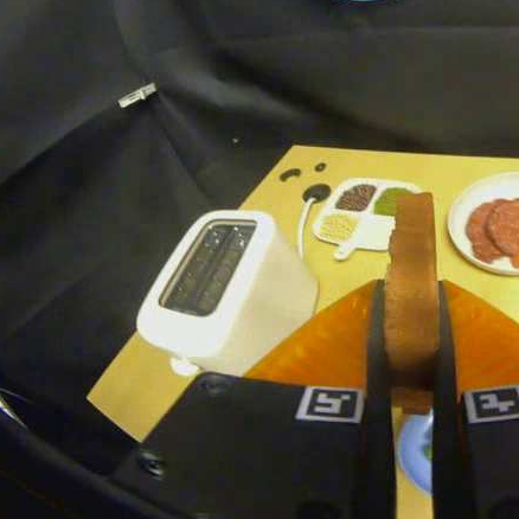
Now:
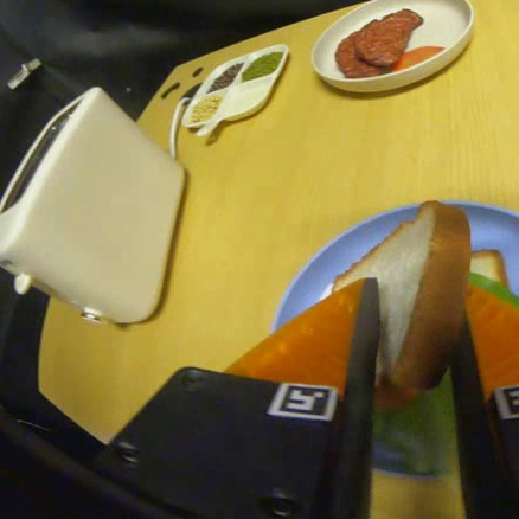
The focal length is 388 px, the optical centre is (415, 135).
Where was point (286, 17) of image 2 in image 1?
[414, 139]
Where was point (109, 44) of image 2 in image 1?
[231, 97]
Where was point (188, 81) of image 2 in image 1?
[310, 173]
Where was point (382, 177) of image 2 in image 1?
hidden
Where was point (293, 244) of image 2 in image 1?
hidden
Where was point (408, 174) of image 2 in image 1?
hidden
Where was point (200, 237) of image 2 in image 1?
hidden
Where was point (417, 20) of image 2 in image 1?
out of view
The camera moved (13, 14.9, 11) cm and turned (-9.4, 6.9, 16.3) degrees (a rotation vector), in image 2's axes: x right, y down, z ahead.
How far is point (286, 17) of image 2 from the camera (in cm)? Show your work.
In image 1: (414, 139)
Lens distortion: too large to triangulate
Depth ≈ 66.7 cm
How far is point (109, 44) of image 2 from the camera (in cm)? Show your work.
In image 1: (231, 97)
Lens distortion: too large to triangulate
Depth ≈ 67.1 cm
